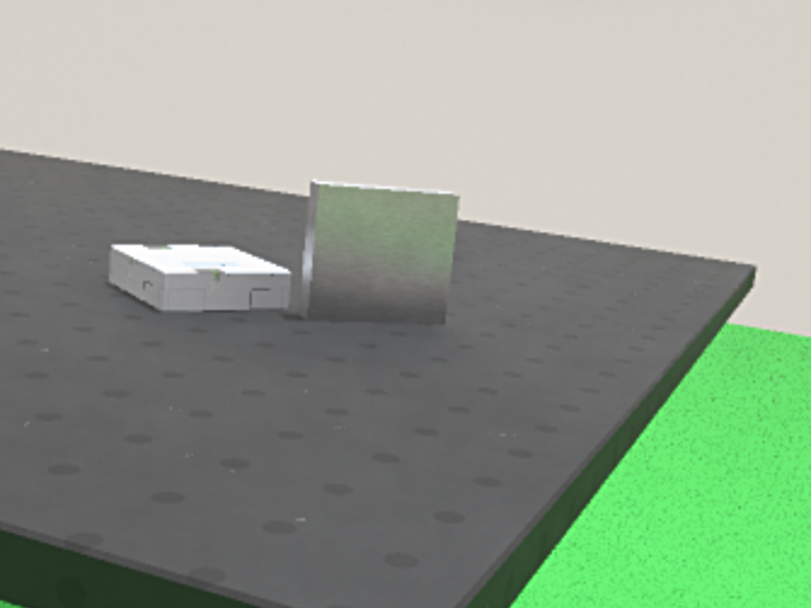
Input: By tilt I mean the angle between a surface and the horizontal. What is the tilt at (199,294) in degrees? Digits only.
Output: 90
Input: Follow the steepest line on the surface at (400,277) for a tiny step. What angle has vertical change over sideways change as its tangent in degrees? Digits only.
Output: 90
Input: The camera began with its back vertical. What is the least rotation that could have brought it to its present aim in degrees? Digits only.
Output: 11
